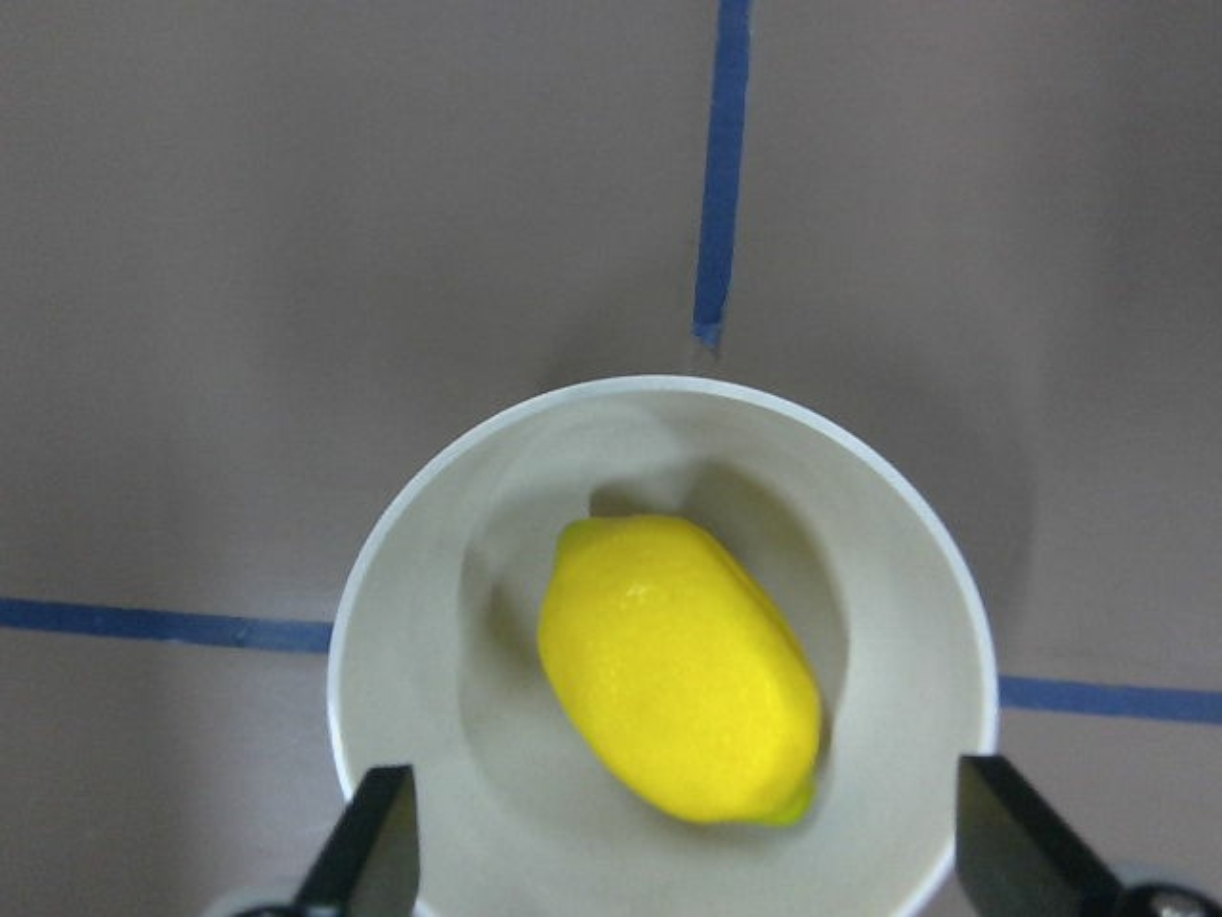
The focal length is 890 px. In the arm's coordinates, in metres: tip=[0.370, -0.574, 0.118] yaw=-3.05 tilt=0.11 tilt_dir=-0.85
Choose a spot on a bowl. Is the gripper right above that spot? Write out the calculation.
Bowl: at (659, 394)
Going straight down, the gripper lands at: (680, 697)
Gap right in the image ≈ -0.003 m
Gap up in the image ≈ 0.071 m
Image right, in the arm's axes = (cos(yaw), sin(yaw)) = (cos(-3.05), sin(-3.05)) = (-0.996, -0.091)
Image up, in the arm's axes = (-sin(yaw), cos(yaw)) = (0.091, -0.996)
Move = gap right · image right + gap up · image up = -0.003 · (-0.996, -0.091) + 0.071 · (0.091, -0.996) = (0.009, -0.070) m
New position = tip + move = (0.370, -0.574) + (0.009, -0.070) = (0.379, -0.644) m
Distance to move = √(0.009² + (-0.070)²) = 0.071 m
Lined up (within 0.02 m)? 0.071 ≥ 0.02, so no
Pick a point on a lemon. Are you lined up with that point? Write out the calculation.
Lemon: at (678, 667)
Going straight down, the gripper lands at: (680, 697)
Gap right in the image ≈ 0.000 m
Gap up in the image ≈ 0.007 m
Image right, in the arm's axes = (cos(yaw), sin(yaw)) = (cos(-3.05), sin(-3.05)) = (-0.996, -0.091)
Image up, in the arm's axes = (-sin(yaw), cos(yaw)) = (0.091, -0.996)
Move = gap right · image right + gap up · image up = 0.000 · (-0.996, -0.091) + 0.007 · (0.091, -0.996) = (0.001, -0.007) m
New position = tip + move = (0.370, -0.574) + (0.001, -0.007) = (0.371, -0.581) m
Distance to move = √(0.001² + (-0.007)²) = 0.007 m
Lined up (within 0.02 m)? 0.007 < 0.02, so yes
